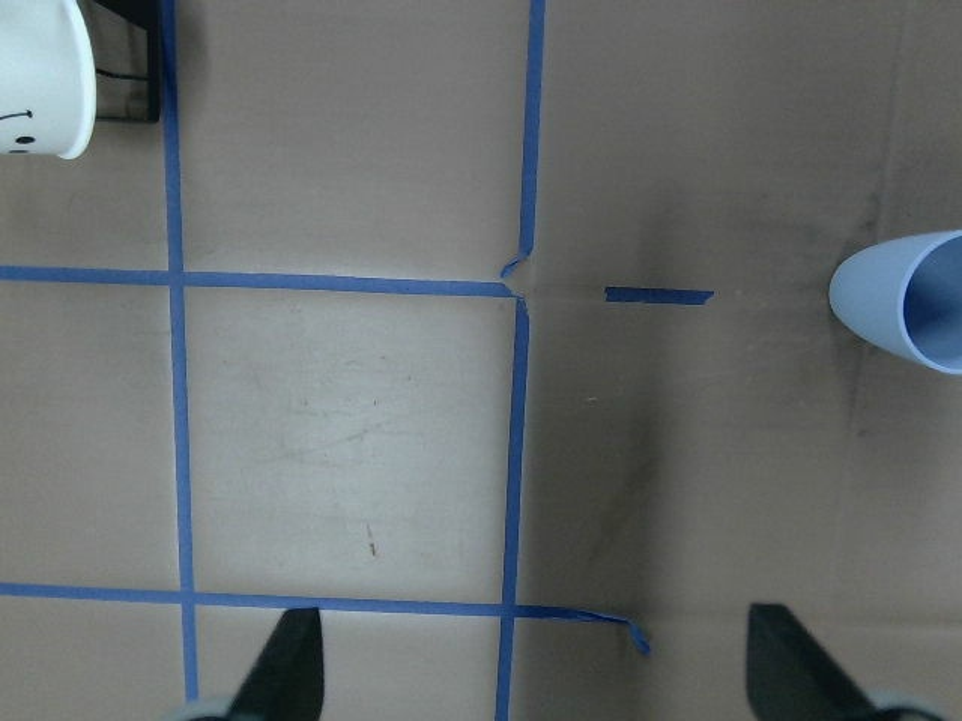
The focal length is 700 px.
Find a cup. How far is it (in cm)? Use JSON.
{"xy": [896, 292], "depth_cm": 37.9}
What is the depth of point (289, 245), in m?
0.476
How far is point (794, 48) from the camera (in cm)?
45.1
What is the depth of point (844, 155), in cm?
46.2
